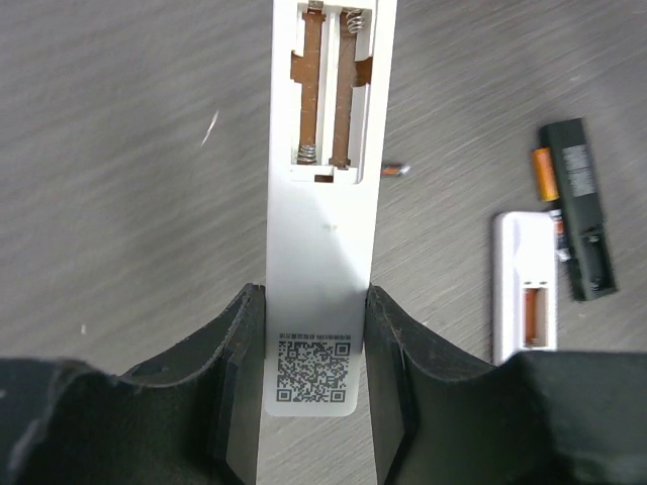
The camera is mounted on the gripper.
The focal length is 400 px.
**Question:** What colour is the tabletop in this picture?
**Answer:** The tabletop is grey.

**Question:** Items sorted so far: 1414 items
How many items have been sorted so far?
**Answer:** 1414 items

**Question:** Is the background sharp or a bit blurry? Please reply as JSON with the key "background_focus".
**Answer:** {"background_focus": "a bit blurry"}

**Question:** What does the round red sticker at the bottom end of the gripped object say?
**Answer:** It's a square black-and-white QR code, not a round red sticker.

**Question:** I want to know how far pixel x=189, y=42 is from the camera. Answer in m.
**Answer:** ~0.274 m

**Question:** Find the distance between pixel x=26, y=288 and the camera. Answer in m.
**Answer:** ~0.250 m

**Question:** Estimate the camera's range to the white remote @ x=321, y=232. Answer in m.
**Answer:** ~0.127 m

